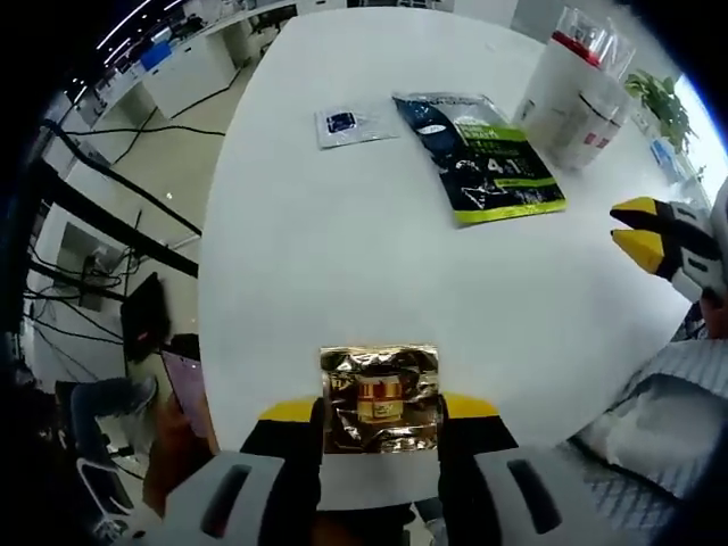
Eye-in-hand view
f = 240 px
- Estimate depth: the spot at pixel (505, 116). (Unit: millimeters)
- 172 mm
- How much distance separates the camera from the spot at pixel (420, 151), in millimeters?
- 153 mm
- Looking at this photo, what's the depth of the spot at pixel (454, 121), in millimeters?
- 164 mm
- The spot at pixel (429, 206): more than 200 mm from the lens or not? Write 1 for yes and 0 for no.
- 0
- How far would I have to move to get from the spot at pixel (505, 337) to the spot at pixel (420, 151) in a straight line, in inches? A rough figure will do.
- 5 in
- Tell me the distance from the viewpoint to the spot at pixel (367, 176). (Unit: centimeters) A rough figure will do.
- 15 cm
